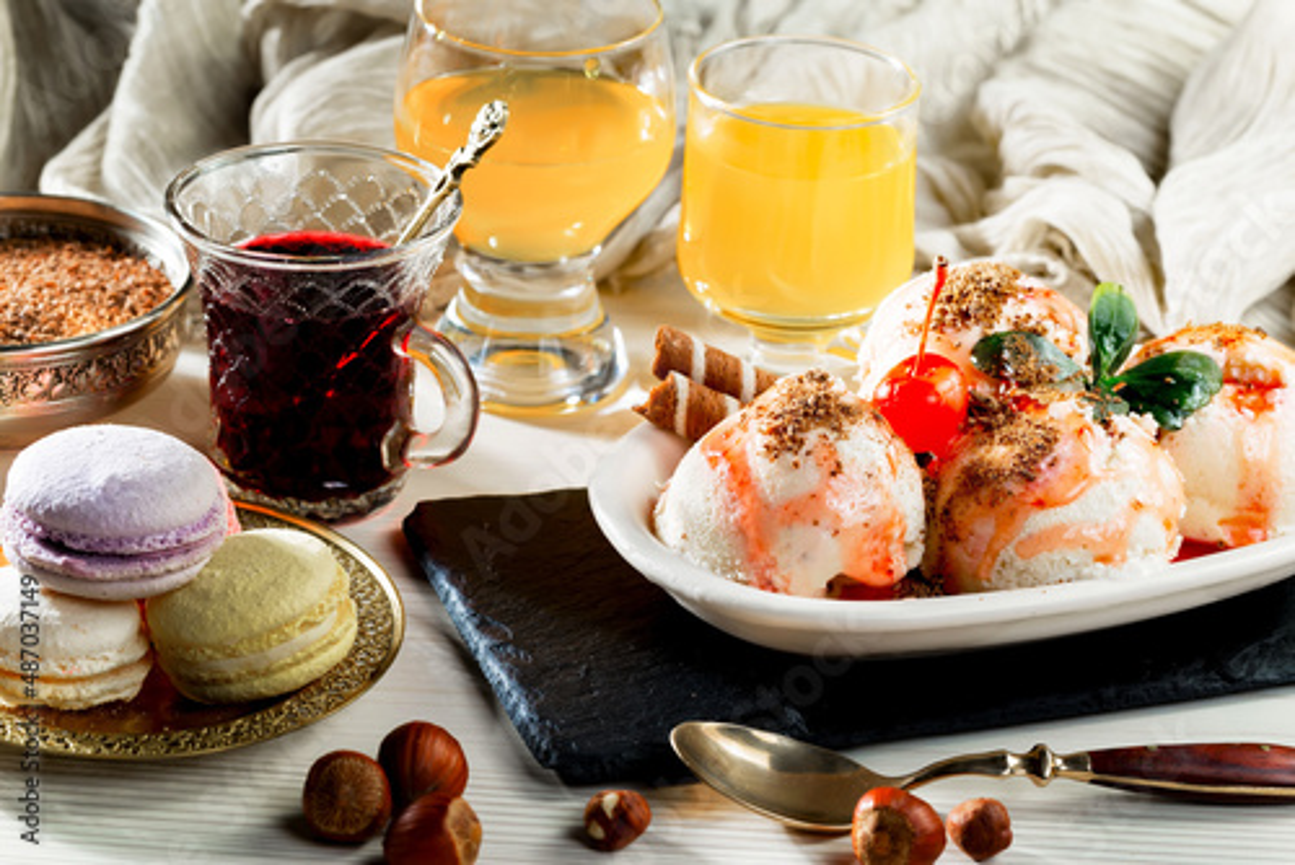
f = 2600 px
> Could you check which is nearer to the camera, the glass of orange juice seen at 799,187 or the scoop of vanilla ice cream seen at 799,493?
the scoop of vanilla ice cream
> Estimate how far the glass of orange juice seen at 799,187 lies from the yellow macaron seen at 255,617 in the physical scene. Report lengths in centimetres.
23 centimetres
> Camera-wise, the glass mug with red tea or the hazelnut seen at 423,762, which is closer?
the hazelnut
